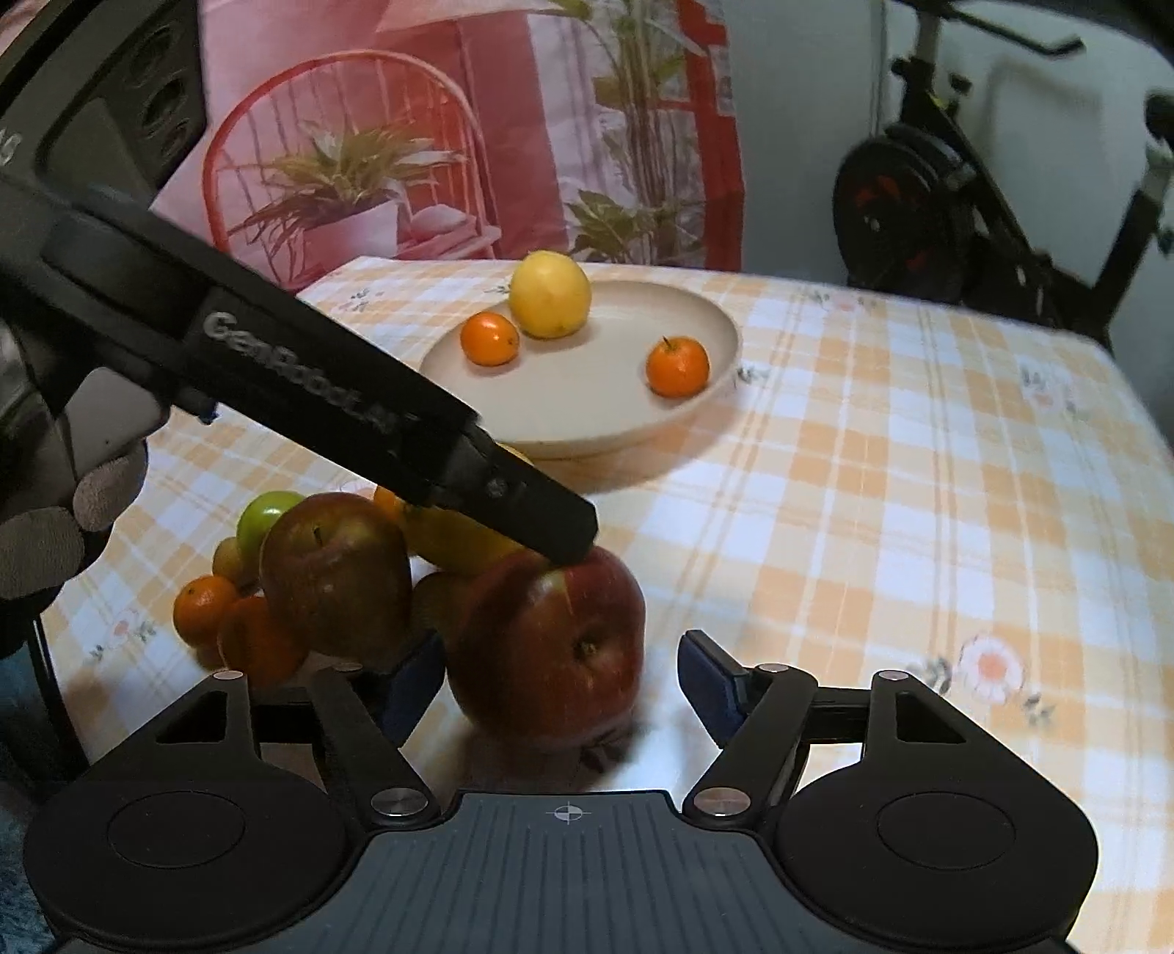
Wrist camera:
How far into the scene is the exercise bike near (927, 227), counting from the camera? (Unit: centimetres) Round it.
Approximately 87 cm

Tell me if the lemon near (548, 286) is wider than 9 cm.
No

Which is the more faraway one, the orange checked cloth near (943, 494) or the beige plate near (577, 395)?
The beige plate

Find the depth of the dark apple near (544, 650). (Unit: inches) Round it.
Approximately 5 in

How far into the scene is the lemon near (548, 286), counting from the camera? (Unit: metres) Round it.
Approximately 0.33 m

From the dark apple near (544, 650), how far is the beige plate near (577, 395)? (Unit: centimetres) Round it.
Approximately 21 cm

